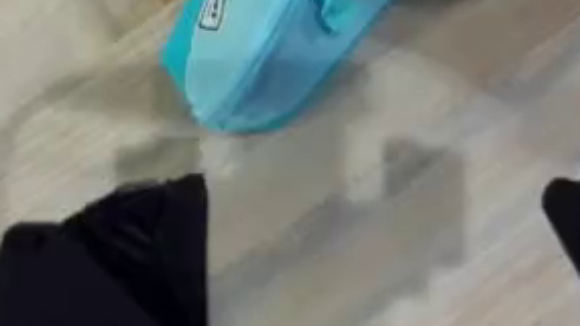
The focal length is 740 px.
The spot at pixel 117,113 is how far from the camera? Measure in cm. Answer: 39.8 cm.
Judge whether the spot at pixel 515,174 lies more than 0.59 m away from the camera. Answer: No.
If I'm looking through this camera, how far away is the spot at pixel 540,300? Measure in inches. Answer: 17.1 in.
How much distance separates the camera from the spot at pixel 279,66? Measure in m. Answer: 0.329 m.
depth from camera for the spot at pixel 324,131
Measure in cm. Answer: 41.4 cm.
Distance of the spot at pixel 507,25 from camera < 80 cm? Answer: Yes.
